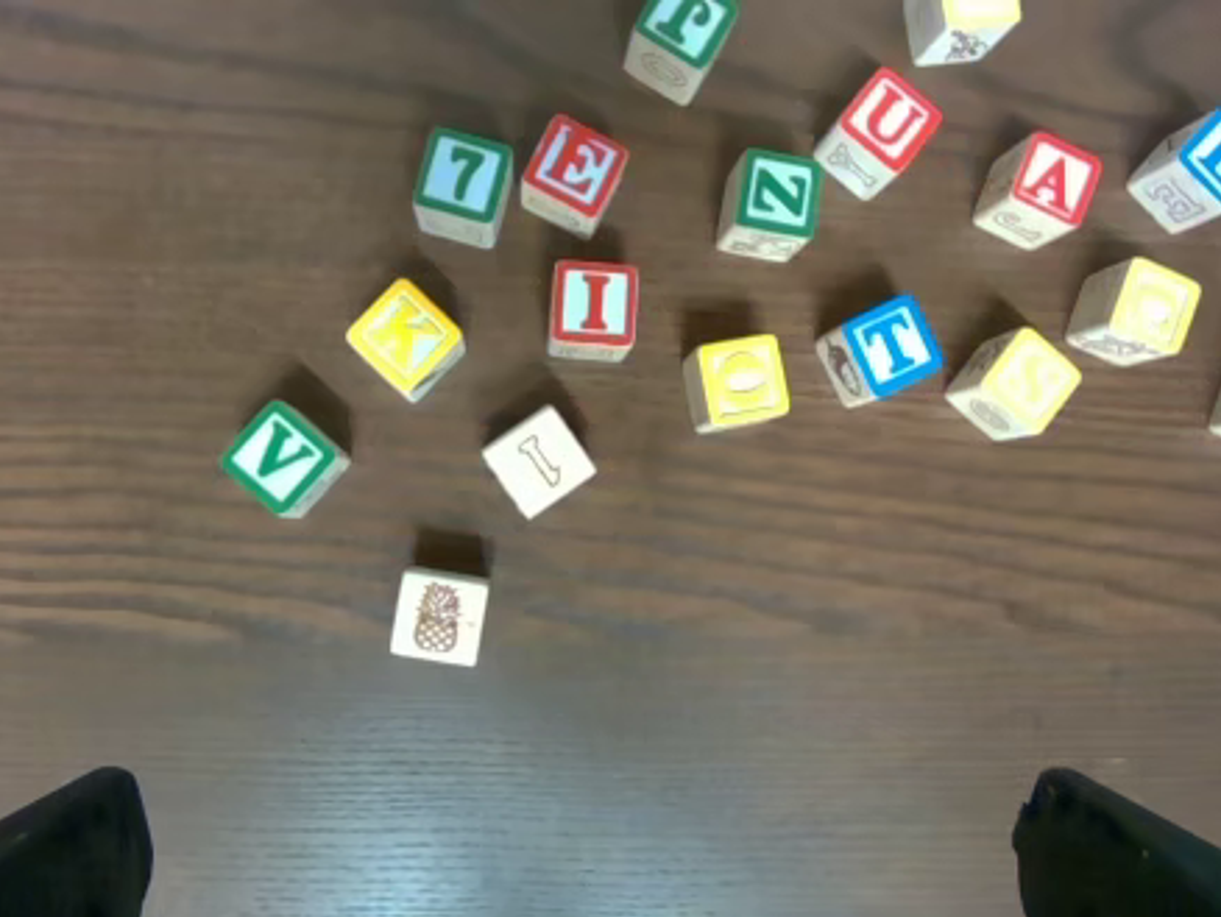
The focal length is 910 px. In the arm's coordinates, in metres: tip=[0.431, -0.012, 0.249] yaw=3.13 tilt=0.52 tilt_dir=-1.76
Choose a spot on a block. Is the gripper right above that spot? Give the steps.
Block: pixel (466, 168)
Where the gripper would land: (506, 627)
Error right in the picture: about -0.017 m
Error up in the picture: about 0.165 m
Picture right, in the arm's axes = (cos(yaw), sin(yaw)) = (cos(3.13), sin(3.13)) = (-1.000, 0.012)
Picture up, in the arm's axes = (-sin(yaw), cos(yaw)) = (-0.012, -1.000)
Move = error right * picture right + error up * picture up = -0.017 * (-1.000, 0.012) + 0.165 * (-0.012, -1.000) = (0.015, -0.165) m
New position = tip + move = (0.431, -0.012) + (0.015, -0.165) = (0.446, -0.177) m
Length of the move = sqrt(0.015^2 + (-0.165)^2) = 0.166 m
Lined up (within 0.02 m)? 0.166 >= 0.02, so no
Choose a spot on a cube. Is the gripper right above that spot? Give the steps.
Cube: pixel (1043, 182)
Where the gripper would land: (506, 627)
Error right in the picture: about 0.198 m
Error up in the picture: about 0.169 m
Picture right, in the arm's axes = (cos(yaw), sin(yaw)) = (cos(3.13), sin(3.13)) = (-1.000, 0.012)
Picture up, in the arm's axes = (-sin(yaw), cos(yaw)) = (-0.012, -1.000)
Move = error right * picture right + error up * picture up = 0.198 * (-1.000, 0.012) + 0.169 * (-0.012, -1.000) = (-0.200, -0.167) m
New position = tip + move = (0.431, -0.012) + (-0.200, -0.167) = (0.231, -0.179) m
Length of the move = sqrt((-0.200)^2 + (-0.167)^2) = 0.261 m
Lined up (within 0.02 m)? 0.261 >= 0.02, so no
